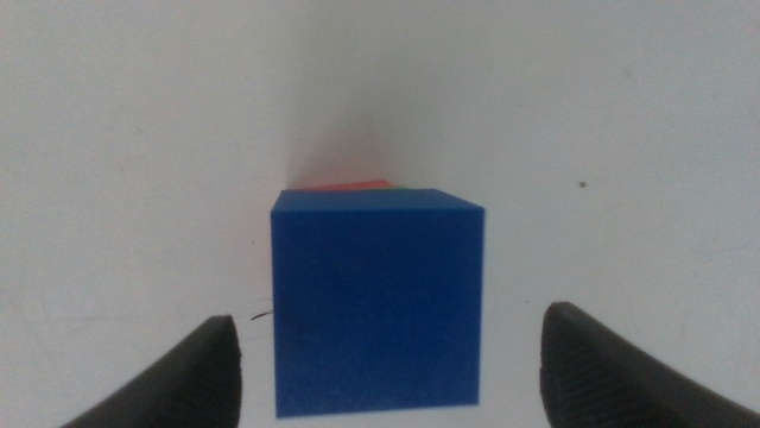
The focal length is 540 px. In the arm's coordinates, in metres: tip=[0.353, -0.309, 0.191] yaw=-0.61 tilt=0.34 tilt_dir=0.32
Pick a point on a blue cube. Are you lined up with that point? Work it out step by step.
Blue cube: pixel (378, 249)
Where the gripper would land: (361, 302)
Gap right in the picture ≈ 0.006 m
Gap up in the picture ≈ 0.016 m
Picture right, in the arm's axes = (cos(yaw), sin(yaw)) = (cos(-0.61), sin(-0.61)) = (0.820, -0.573)
Picture up, in the arm's axes = (-sin(yaw), cos(yaw)) = (0.573, 0.820)
Move = gap right × picture right + gap up × picture up = 0.006 × (0.820, -0.573) + 0.016 × (0.573, 0.820) = (0.014, 0.010) m
Target = tip + move = (0.353, -0.309) + (0.014, 0.010) = (0.367, -0.299) m
Length of the move = √(0.014² + 0.010²) = 0.017 m
Lined up (within 0.02 m)? 0.017 < 0.02, so yes
